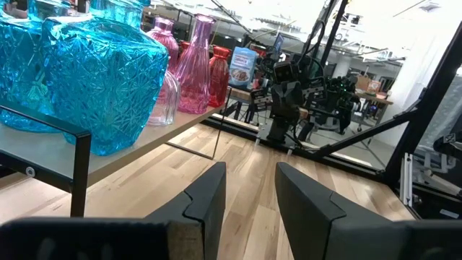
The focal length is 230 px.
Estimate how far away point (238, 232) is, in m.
0.353
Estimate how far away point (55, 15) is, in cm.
17.8
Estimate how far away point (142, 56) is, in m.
0.171
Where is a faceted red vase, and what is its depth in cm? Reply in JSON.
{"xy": [219, 64], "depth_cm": 42.1}
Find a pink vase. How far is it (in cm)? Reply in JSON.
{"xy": [193, 69], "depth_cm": 36.6}
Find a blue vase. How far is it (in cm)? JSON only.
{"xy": [106, 61], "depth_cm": 15.2}
